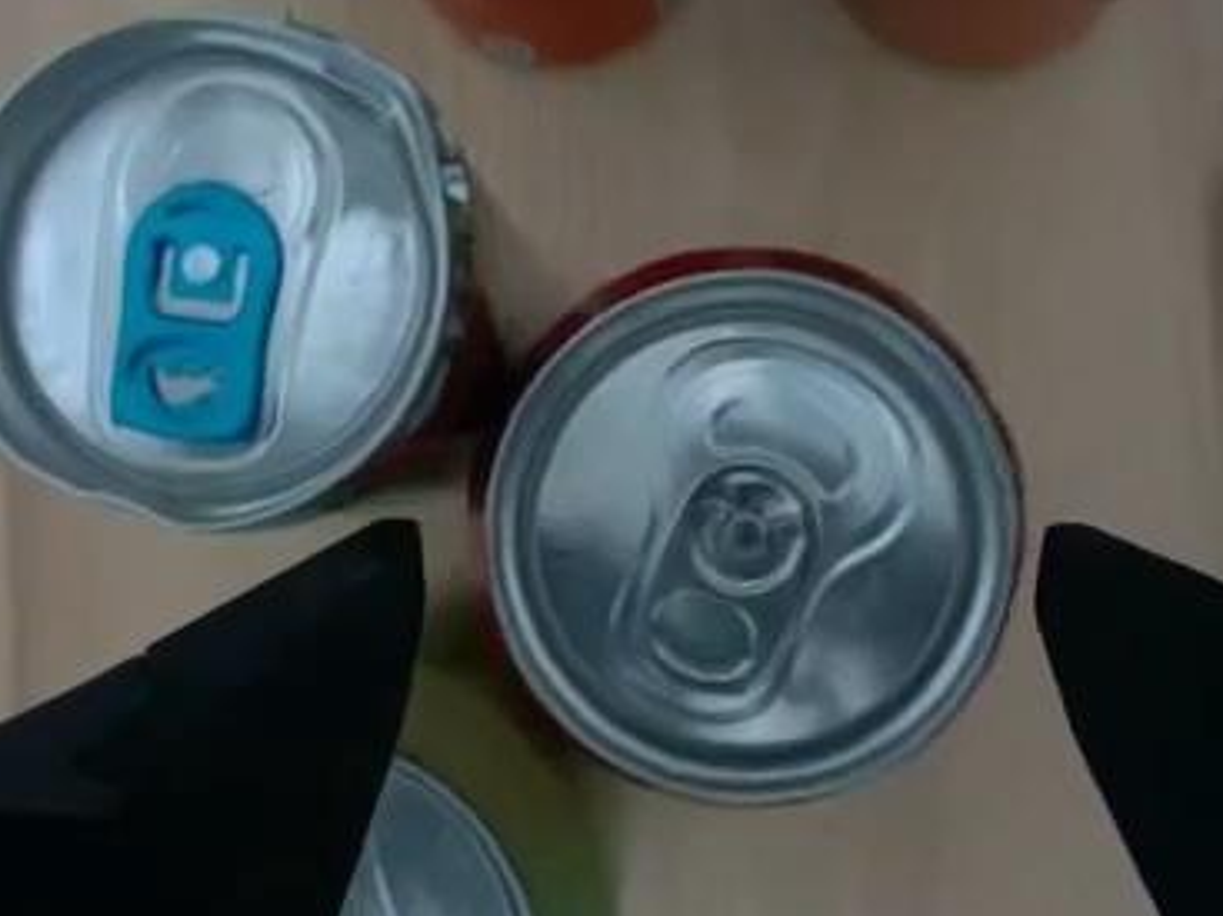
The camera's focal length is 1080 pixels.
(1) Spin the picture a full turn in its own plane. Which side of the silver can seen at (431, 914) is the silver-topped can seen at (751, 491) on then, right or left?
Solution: right
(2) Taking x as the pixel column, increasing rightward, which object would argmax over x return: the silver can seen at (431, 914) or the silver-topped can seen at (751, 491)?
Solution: the silver-topped can
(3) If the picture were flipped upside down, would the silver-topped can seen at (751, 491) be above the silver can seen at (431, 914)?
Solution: no
